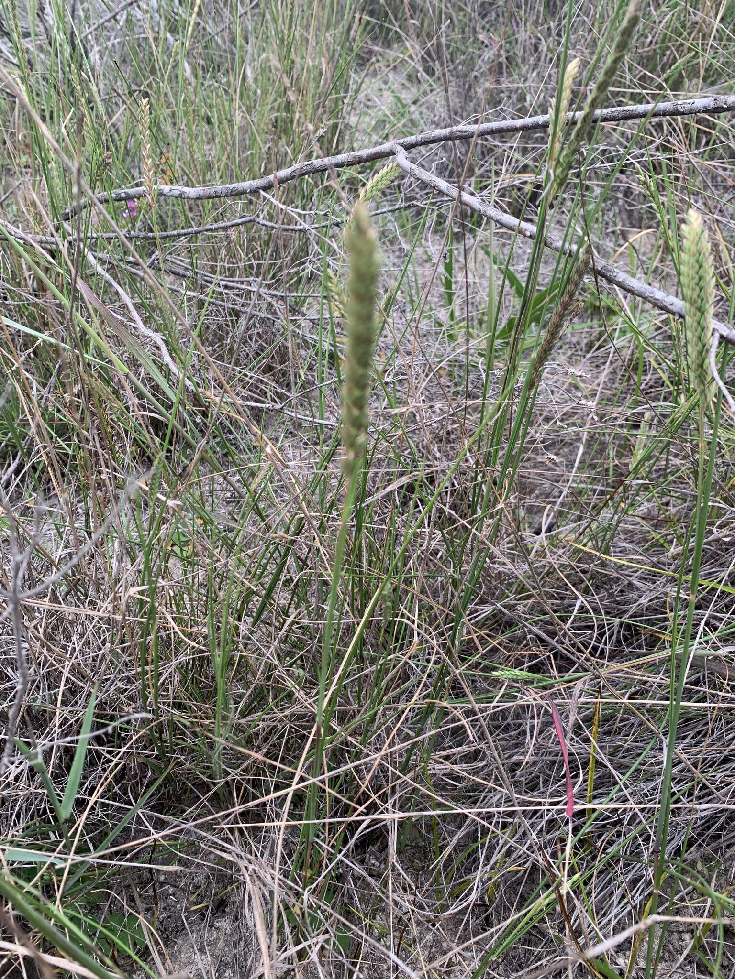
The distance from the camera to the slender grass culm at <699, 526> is 17.2 in.
